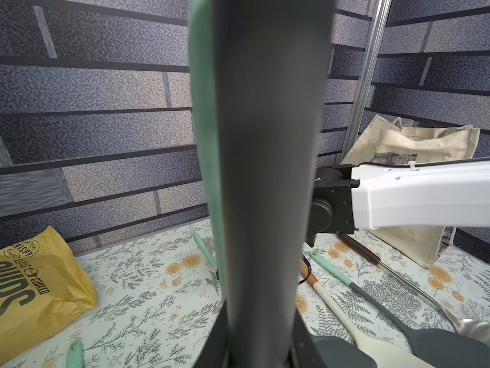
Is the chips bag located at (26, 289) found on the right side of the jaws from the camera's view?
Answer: No
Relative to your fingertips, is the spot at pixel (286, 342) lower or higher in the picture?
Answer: The spot at pixel (286, 342) is lower in the picture.
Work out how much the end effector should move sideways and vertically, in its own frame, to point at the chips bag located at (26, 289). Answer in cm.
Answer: In the gripper's frame, pointing the fingers straight at the chips bag located at (26, 289) calls for a shift of 36.3 cm left and 20.0 cm down.
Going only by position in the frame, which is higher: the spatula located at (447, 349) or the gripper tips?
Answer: The gripper tips are higher in the frame.
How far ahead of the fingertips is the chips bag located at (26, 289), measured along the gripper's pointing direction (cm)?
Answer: Along where the gripper points, the separation between its tips and the chips bag located at (26, 289) is 15.8 cm.
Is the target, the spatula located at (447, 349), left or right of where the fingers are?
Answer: With the gripper as reference, the spatula located at (447, 349) sits to the right.
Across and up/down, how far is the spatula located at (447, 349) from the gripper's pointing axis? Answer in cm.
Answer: To line the gripper up with the spatula located at (447, 349) in its own frame, it should move 31.0 cm right and 28.8 cm down.
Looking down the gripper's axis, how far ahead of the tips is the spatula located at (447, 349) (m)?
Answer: Projected onto the approach axis, the distance from the fingertips to the spatula located at (447, 349) comes to 0.121 m.
